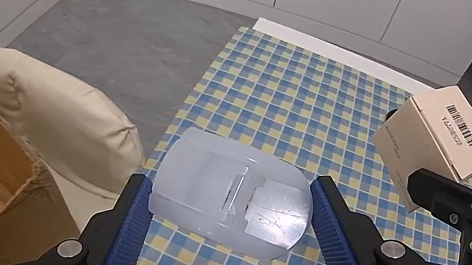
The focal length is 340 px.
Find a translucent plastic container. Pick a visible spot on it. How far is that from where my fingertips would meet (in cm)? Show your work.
Where the fingertips would meet: pixel (227, 185), depth ≈ 13.1 cm
Translucent plastic container: pixel (217, 186), depth ≈ 11.2 cm
Ahead = object depth − fingertip depth = 11.2 − 13.1 = -1.9 cm
Right of the fingertips ≈ -0.3 cm
Down from the fingertips ≈ -0.4 cm
Straight-line distance = √(ahead² + right² + down²) = √((-1.9)² + (-0.3)² + (-0.4)²) = 2.0 cm
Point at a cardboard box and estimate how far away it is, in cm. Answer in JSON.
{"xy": [435, 131], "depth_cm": 14.3}
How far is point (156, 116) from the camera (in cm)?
100.5
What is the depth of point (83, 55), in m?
1.131
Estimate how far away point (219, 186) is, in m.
0.112
